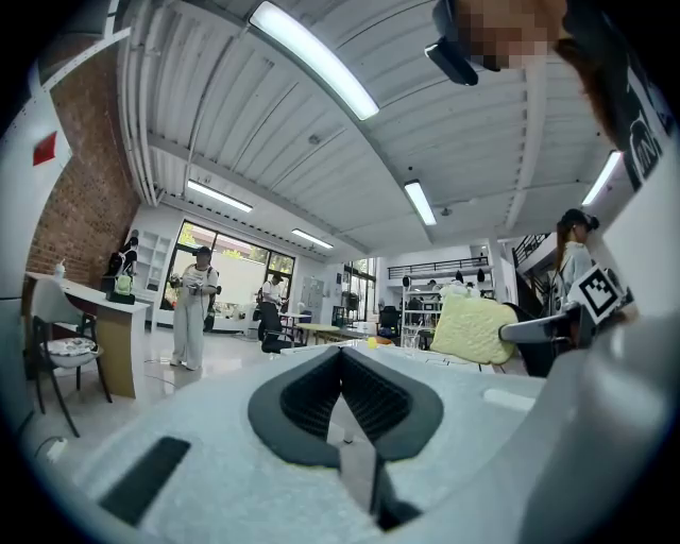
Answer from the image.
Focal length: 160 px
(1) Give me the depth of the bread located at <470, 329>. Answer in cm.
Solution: Approximately 20.9 centimeters.
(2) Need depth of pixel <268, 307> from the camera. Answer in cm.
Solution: Its depth is about 203.9 centimeters.
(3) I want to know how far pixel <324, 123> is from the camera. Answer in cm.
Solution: It's 145.7 centimeters away.
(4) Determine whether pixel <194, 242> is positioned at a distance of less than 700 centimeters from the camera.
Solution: yes
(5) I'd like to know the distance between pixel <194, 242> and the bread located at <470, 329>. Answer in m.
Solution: About 5.030 meters apart.
